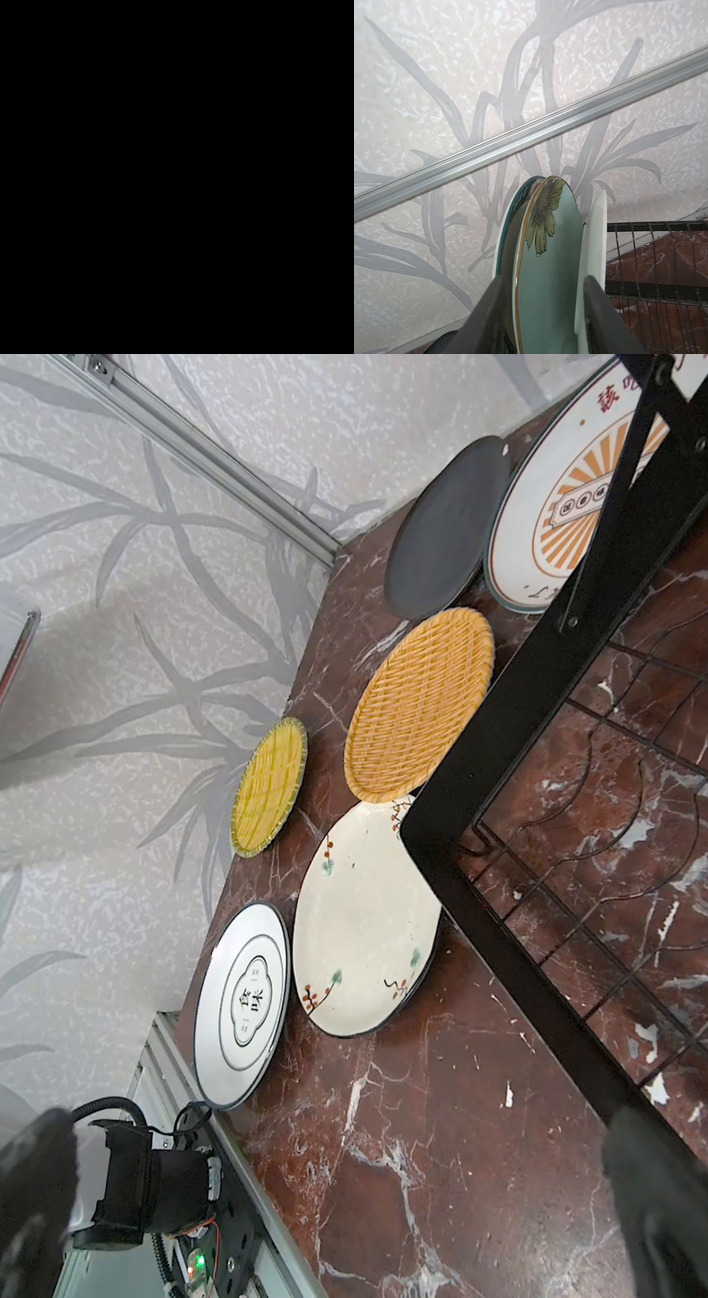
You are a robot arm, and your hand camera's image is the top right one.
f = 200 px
How far forward must the end effector still travel before its fingertips draw level with the teal plate located at (503, 235)?
[A] 4 cm
[B] 6 cm
-> [B] 6 cm
How far forward must the end effector still travel before its fingertips draw level with the pale green plate located at (550, 242)?
[A] 1 cm
[B] 3 cm
[C] 6 cm
[D] 11 cm
-> [D] 11 cm
How far forward must the end effector still travel before its fingertips draw level with the white plate located at (597, 242)?
[A] 28 cm
[B] 6 cm
[C] 60 cm
[D] 13 cm
-> [B] 6 cm
